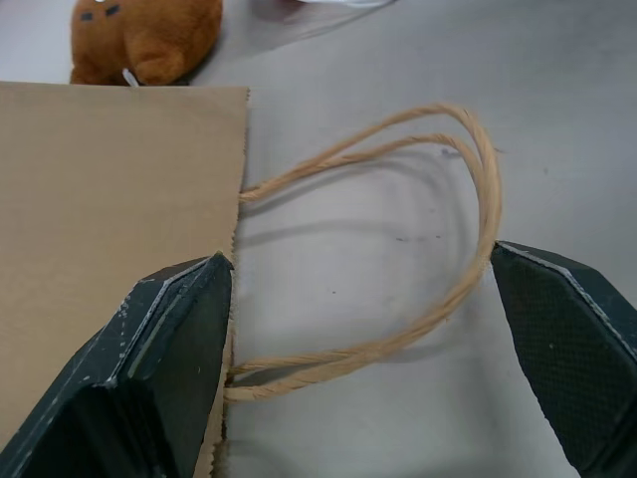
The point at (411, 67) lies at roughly 171 mm from the camera.
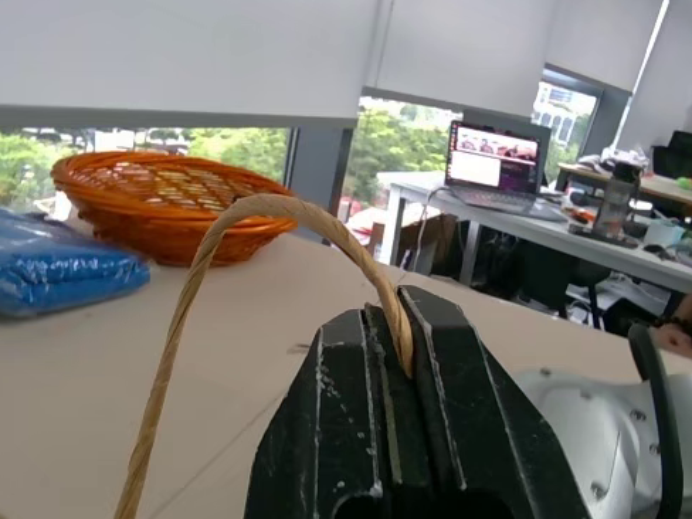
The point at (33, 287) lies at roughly 416 mm from the camera.
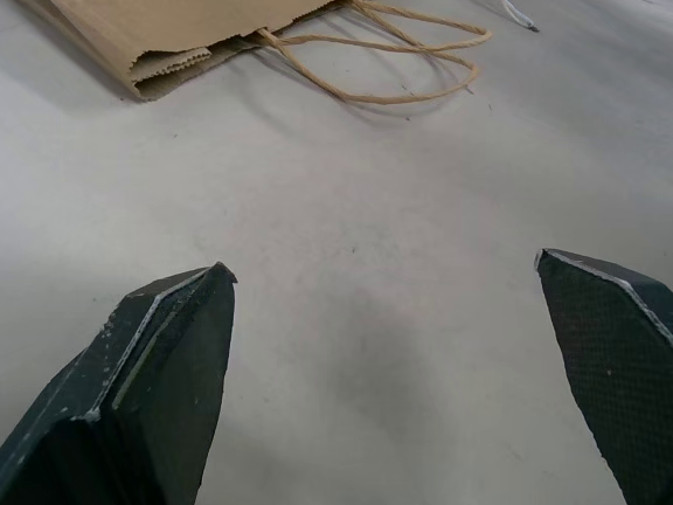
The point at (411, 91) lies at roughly 215 mm from the camera.
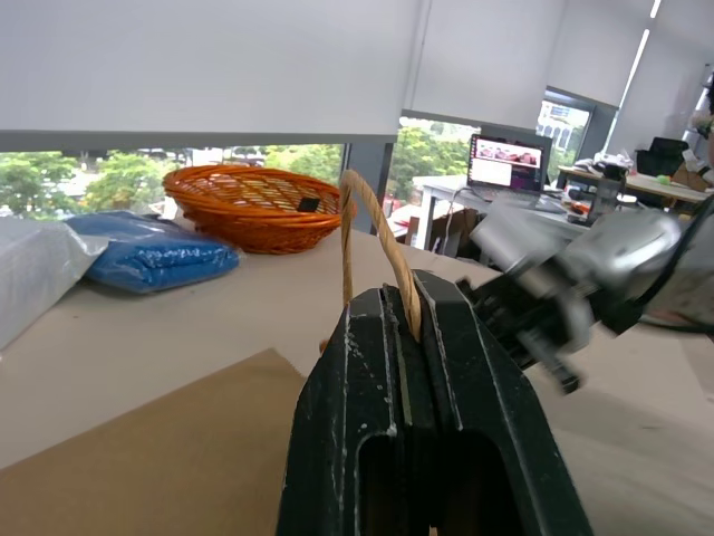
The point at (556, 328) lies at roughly 235 mm from the camera.
